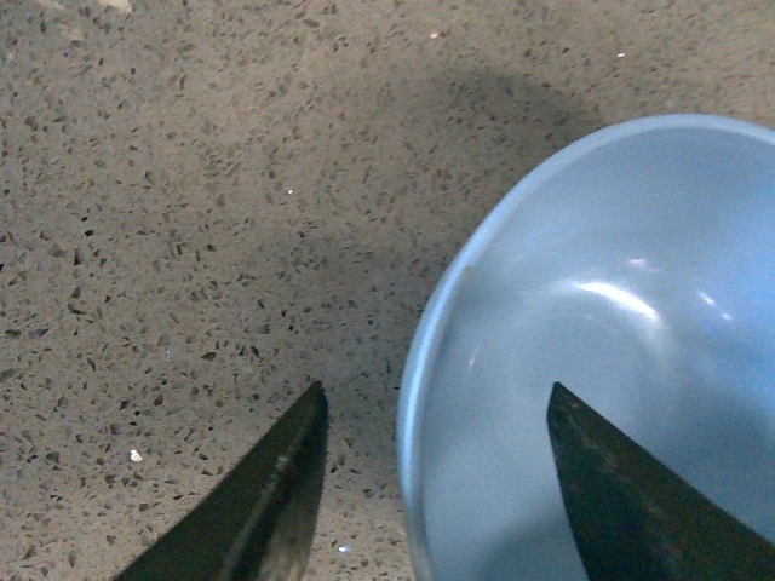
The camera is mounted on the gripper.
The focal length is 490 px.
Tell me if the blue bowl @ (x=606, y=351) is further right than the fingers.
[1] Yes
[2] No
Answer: [1]
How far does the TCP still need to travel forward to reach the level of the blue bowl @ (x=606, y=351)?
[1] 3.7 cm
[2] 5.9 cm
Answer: [1]
